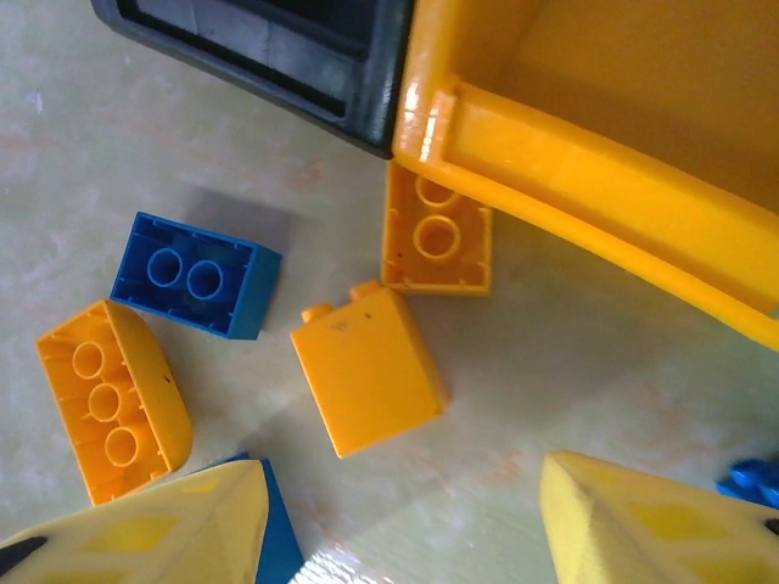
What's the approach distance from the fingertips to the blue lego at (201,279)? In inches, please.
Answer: Estimated 3.0 in.
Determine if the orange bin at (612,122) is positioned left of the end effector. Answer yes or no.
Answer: no
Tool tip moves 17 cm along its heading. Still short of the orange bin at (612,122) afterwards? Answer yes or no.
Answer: no
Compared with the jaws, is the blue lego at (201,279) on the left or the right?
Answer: Left for the blue lego at (201,279).
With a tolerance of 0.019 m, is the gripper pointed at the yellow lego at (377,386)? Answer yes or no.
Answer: yes
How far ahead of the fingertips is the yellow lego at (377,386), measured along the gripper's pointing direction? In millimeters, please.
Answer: About 38 mm.
